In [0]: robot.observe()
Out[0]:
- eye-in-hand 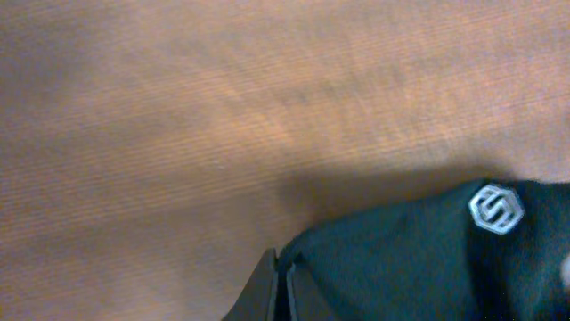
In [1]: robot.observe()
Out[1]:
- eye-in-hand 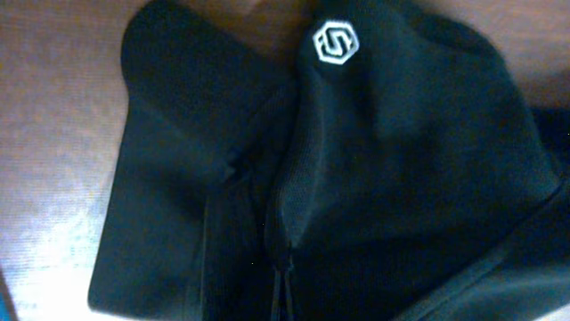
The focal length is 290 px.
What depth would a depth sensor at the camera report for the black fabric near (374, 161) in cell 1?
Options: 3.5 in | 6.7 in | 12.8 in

6.7 in

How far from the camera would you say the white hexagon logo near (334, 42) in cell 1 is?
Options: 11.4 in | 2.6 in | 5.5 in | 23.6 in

5.5 in

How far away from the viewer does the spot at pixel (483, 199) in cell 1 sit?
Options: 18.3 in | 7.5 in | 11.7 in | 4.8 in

7.5 in

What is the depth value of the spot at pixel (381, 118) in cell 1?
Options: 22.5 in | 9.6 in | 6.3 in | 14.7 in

6.3 in

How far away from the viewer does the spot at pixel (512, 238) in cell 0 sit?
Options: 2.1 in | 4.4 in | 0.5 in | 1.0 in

4.4 in

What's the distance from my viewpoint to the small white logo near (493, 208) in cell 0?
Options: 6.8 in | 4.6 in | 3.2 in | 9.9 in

4.6 in

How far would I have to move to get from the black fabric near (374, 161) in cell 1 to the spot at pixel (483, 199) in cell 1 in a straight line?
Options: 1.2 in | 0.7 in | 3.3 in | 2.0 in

3.3 in

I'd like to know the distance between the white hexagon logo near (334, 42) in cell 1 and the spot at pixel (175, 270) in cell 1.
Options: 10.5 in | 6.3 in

6.3 in

